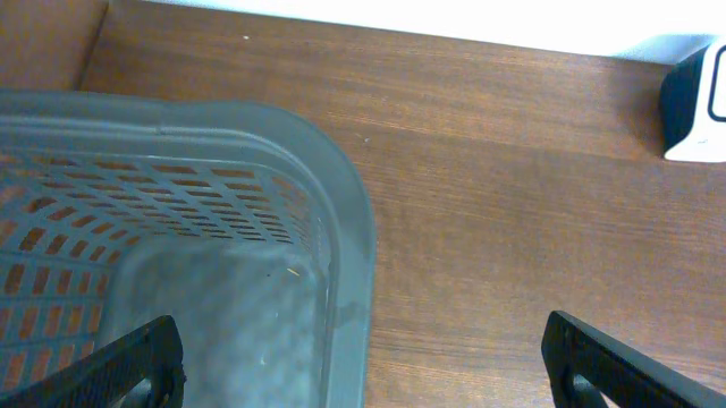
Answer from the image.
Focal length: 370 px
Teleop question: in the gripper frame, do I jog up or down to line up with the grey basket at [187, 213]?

down

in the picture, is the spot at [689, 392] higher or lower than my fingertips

lower

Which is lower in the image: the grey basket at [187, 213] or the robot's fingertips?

the robot's fingertips

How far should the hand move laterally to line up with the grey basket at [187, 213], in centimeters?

left 15.5

